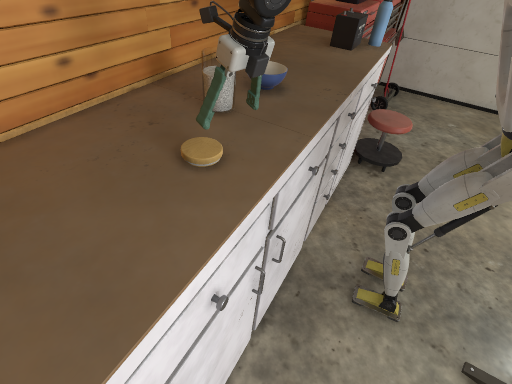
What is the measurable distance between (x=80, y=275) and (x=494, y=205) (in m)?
1.109

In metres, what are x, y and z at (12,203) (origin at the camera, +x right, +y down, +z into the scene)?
(-0.462, 0.022, 0.572)

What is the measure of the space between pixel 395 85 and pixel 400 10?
79.0 centimetres

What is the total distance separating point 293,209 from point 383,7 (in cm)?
129.2

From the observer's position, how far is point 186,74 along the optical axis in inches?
45.15

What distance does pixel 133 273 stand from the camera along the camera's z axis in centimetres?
47.9

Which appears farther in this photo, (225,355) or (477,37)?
(477,37)

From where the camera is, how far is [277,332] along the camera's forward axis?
1332 millimetres

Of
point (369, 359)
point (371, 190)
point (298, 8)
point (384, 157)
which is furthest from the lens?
point (384, 157)

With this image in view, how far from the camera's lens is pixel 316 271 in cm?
159.5

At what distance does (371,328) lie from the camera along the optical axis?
4.531 ft

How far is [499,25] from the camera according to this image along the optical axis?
118.78 inches

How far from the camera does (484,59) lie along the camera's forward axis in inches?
126.55

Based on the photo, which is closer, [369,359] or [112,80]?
[112,80]

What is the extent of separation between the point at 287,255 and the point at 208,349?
2.051 ft

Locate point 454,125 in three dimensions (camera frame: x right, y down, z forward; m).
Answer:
(2.049, -0.686, 3.111)

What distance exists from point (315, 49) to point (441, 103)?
274.4 cm

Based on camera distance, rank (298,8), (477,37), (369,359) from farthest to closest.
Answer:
1. (477,37)
2. (298,8)
3. (369,359)

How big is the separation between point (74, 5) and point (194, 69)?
491 mm

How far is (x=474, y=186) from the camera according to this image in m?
0.927

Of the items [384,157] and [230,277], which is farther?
[384,157]

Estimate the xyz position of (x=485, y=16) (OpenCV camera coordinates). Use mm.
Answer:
(2307, -1765, 3031)

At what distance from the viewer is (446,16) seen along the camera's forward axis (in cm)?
317.5
